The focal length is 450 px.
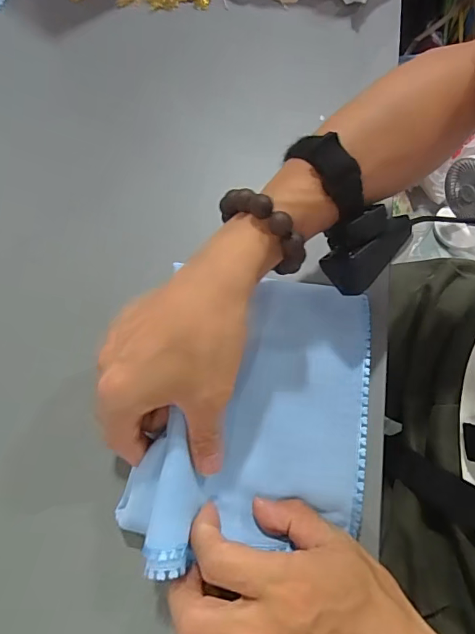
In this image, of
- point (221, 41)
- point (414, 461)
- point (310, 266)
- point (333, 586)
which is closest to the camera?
point (333, 586)

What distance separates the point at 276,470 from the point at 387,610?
3.91 inches

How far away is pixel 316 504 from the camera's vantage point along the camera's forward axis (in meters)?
0.313

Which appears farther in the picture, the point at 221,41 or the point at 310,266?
the point at 221,41

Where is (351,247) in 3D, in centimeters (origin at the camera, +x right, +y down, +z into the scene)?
(7.8, -4.7, 28.0)

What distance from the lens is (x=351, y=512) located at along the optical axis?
303mm

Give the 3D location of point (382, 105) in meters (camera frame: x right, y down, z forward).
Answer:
(0.099, -0.141, 0.269)

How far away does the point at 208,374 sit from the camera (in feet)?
0.881

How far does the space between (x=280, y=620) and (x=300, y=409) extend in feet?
0.375

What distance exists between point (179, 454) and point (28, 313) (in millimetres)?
239

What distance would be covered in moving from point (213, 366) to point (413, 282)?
340 millimetres

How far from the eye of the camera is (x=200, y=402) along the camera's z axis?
10.91 inches

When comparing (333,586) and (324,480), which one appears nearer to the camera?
(333,586)

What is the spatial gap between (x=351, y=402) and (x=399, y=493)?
0.188 meters

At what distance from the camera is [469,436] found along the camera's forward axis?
39.2 centimetres

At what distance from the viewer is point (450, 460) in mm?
413

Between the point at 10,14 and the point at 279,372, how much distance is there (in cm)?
51.5

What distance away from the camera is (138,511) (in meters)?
0.315

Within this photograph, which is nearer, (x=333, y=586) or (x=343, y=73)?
(x=333, y=586)

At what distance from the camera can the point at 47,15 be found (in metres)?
0.531

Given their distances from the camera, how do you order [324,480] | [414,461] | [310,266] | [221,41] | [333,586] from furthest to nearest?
1. [221,41]
2. [414,461]
3. [310,266]
4. [324,480]
5. [333,586]

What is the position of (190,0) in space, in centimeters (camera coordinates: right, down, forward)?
(-5.1, -38.0, 50.6)

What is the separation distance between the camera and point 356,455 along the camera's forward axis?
306mm
